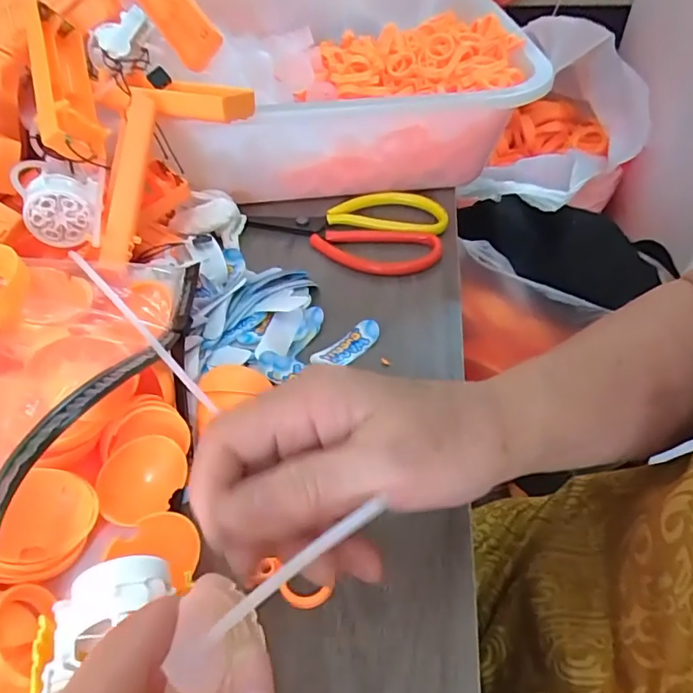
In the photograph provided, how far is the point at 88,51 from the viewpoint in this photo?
1.129ft

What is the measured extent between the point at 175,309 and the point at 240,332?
0.044m

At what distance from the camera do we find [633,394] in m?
0.231

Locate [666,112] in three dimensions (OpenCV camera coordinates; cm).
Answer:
(42.3, -30.8, 69.6)

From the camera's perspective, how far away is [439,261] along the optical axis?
368 millimetres

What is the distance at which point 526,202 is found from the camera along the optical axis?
0.587 m

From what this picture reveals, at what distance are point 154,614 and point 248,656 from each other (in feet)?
0.090

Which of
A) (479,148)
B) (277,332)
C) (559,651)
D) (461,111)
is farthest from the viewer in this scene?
(479,148)

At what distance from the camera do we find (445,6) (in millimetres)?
588

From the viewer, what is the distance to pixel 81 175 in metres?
0.310

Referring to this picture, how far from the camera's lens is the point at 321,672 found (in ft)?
0.667

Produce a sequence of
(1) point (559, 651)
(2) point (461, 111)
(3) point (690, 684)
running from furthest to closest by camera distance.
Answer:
(2) point (461, 111), (1) point (559, 651), (3) point (690, 684)

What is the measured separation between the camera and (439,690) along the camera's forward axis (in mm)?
201

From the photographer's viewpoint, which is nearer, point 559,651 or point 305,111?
point 559,651

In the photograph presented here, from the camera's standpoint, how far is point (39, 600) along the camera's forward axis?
0.205m

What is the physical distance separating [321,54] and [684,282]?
1.093 feet

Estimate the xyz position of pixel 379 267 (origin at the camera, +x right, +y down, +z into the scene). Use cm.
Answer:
(2.2, -5.4, 35.8)

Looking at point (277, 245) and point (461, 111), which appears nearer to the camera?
point (461, 111)

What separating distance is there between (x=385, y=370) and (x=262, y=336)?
0.075 m

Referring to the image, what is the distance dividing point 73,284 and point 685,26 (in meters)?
0.809

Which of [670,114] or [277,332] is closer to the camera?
[277,332]

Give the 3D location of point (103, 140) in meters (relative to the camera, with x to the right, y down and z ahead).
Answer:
(-0.143, -0.121, 0.310)

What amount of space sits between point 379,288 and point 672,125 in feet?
1.930
